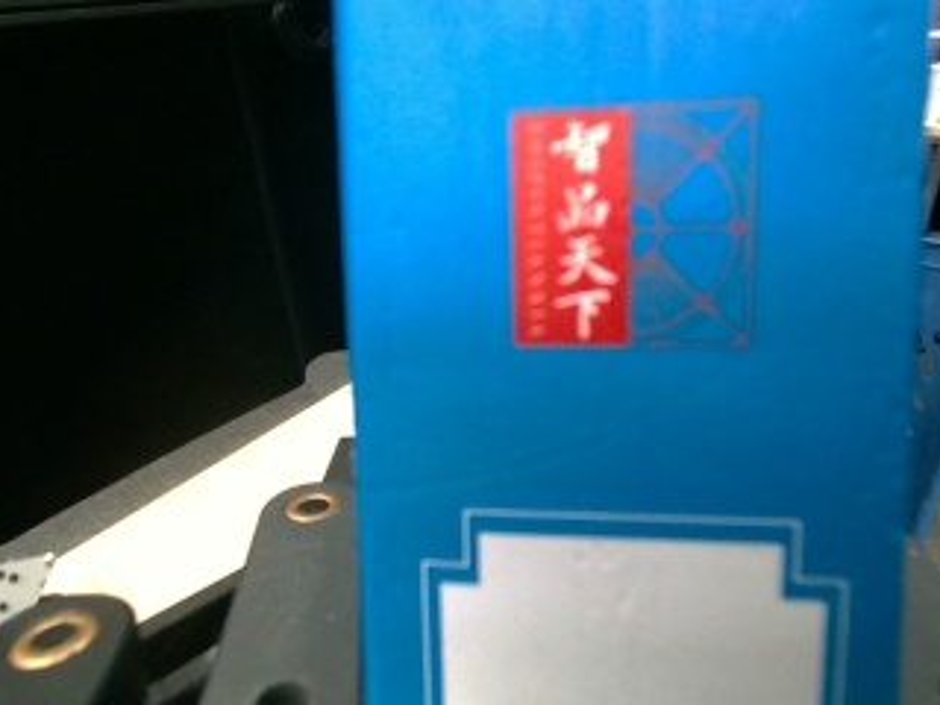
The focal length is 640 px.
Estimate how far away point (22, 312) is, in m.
1.11
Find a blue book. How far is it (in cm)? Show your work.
Location: (633, 168)
Opposite edges: (353, 352), (912, 352)
Apparent size = 912 − 353 = 559 px
Real size ≈ 4.4 cm
Depth = focal length × real size / apparent size = 640 × 4.4 / 559 = 5.0 cm
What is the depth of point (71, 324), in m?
1.18
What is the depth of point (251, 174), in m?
1.40
